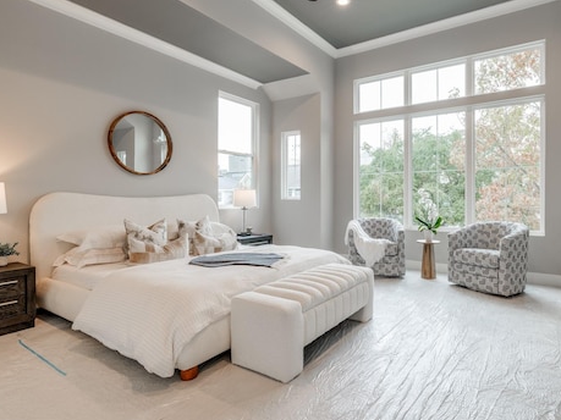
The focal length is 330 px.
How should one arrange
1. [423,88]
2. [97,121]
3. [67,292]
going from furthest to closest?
1. [423,88]
2. [97,121]
3. [67,292]

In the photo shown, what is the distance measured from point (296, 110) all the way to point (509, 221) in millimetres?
3746

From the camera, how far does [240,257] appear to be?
3.15 meters

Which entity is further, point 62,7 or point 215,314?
point 62,7

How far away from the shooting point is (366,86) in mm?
5611

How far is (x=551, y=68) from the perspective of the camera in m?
3.86

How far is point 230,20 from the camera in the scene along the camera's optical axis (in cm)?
390

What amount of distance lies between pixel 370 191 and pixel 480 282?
7.67 feet

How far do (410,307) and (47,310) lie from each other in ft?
11.8

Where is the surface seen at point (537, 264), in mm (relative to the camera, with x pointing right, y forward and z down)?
(3378, 4026, 713)

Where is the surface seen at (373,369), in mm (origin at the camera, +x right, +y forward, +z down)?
(639, 2221, 1071)

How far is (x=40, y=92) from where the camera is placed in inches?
141

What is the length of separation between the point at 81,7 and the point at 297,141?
3.36 m

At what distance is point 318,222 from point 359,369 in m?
3.47

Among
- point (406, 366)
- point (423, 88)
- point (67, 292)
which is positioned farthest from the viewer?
point (423, 88)

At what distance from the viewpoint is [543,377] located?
198 cm

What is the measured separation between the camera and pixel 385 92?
5.35 metres

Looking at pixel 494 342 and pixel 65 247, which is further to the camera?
pixel 65 247

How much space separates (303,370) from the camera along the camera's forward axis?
7.43 ft

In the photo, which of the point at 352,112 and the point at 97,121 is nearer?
the point at 97,121

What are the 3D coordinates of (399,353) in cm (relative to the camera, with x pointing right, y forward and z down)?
(89, 242, 106)

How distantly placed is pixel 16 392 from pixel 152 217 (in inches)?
90.4

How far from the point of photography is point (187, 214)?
15.2 ft
